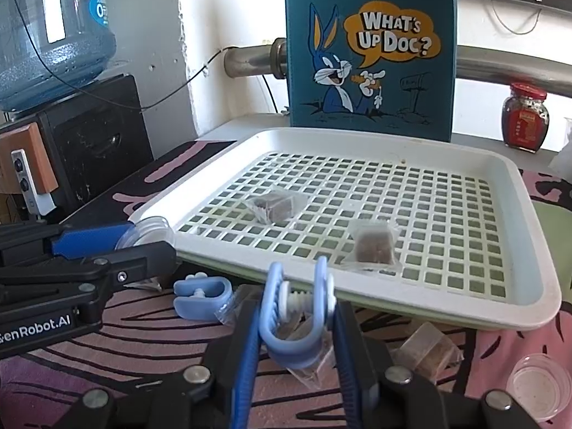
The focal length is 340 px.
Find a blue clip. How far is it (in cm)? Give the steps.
Location: (214, 289)
Edge pixels: (202, 277), (202, 320)
Size in pixels = 320 − 277 = 43 px
Actual size ≈ 2.8 cm
Depth = focal length × actual size ÷ size in pixels = 340 × 2.8 ÷ 43 = 22.1 cm
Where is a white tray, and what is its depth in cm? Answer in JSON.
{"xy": [474, 254], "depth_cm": 22.6}
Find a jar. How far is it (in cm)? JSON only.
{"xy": [526, 118], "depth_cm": 40.9}
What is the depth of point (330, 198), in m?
0.311
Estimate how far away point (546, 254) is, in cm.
18.1
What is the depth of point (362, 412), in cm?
7.1
